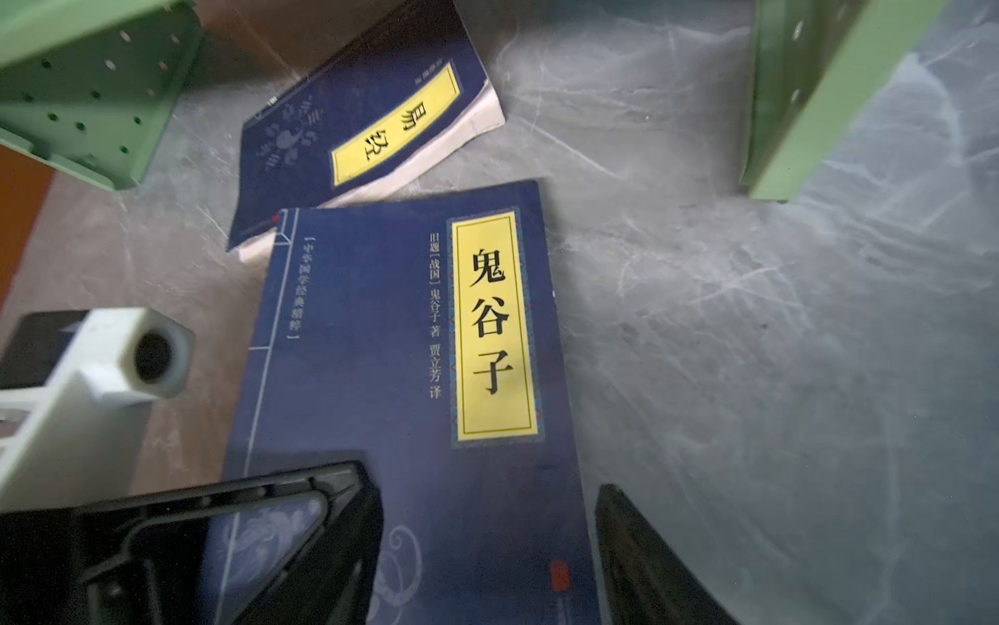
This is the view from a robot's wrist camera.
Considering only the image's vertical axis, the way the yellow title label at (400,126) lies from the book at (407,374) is up.
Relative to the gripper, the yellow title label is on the left.
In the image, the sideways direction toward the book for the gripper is left.
